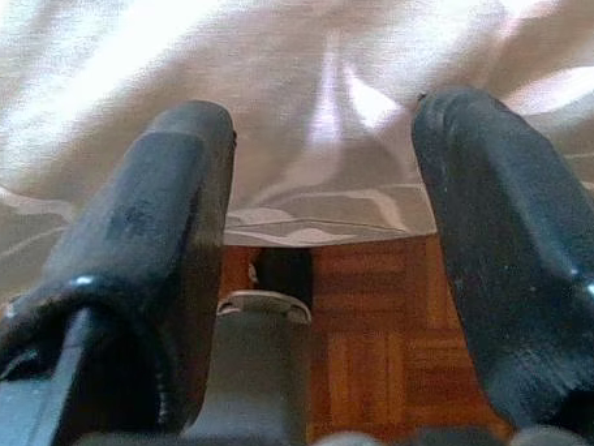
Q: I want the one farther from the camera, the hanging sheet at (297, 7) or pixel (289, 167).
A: pixel (289, 167)
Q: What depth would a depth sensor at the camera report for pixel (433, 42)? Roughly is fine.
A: about 99mm
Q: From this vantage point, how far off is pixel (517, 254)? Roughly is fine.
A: about 61mm
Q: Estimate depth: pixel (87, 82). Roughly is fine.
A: about 106mm
